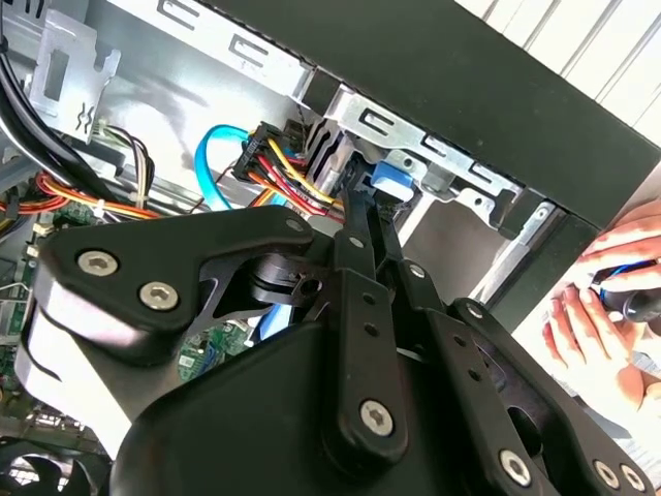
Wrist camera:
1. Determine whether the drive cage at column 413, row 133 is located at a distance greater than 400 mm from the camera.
nope
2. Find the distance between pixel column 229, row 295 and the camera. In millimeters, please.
112
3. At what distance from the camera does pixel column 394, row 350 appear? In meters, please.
0.080
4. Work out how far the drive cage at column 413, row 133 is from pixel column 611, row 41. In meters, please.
0.256
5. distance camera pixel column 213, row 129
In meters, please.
0.172
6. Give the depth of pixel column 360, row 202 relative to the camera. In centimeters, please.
15.6
